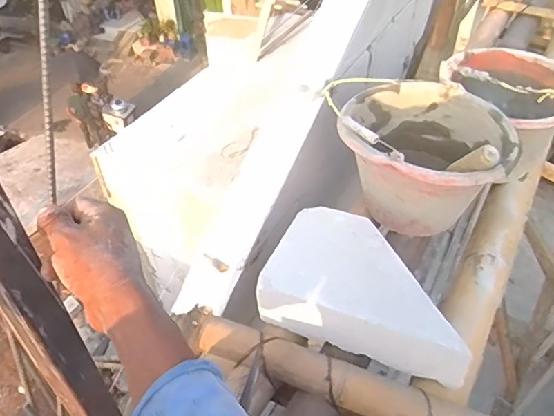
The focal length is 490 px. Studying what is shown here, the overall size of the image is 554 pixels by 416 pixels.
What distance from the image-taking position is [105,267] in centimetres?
36.0

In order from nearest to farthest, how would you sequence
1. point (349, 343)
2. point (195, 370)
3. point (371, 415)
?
point (195, 370) → point (371, 415) → point (349, 343)

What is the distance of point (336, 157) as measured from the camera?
1116mm

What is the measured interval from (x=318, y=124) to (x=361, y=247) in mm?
305

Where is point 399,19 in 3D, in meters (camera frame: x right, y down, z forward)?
(0.320, -0.491, 1.278)

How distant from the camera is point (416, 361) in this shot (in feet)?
2.29

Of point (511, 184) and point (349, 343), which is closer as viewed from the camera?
point (349, 343)

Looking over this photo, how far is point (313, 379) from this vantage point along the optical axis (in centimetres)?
70.4

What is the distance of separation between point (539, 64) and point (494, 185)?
271 millimetres

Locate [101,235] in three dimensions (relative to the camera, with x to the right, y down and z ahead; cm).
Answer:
(-13.3, 2.1, 37.1)

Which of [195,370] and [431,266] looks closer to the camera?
[195,370]

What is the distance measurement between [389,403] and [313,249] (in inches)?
9.85

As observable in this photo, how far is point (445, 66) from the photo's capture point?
1003 millimetres

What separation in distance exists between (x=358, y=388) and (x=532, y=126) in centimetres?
56.1

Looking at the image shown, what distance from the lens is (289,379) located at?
720 mm

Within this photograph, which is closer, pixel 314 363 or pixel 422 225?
pixel 314 363

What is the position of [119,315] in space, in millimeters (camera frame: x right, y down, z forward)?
(-115, 78, 356)

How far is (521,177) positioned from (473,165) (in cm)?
33.5

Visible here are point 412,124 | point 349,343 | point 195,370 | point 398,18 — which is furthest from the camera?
point 398,18

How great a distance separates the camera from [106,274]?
360 millimetres

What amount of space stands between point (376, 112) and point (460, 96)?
0.16 m

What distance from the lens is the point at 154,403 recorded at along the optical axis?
32.5 cm

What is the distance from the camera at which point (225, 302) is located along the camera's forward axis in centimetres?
89.5
